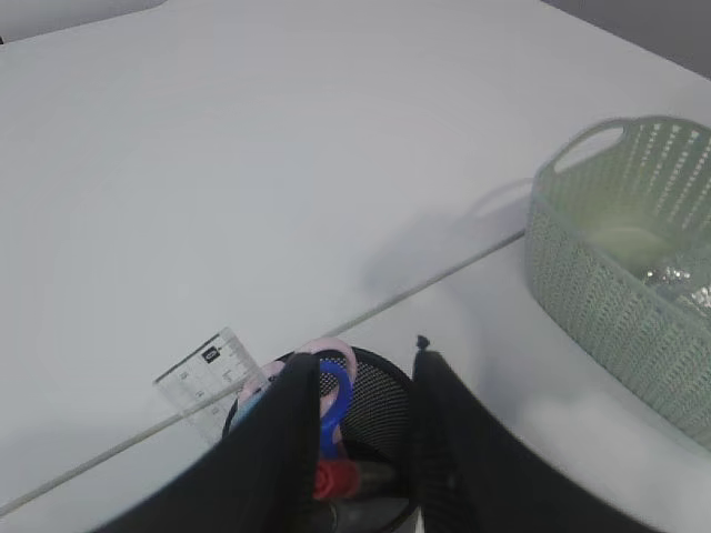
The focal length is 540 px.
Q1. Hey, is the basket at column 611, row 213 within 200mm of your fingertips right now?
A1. no

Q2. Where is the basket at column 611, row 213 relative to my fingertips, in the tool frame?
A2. right: 187mm / down: 51mm / forward: 295mm

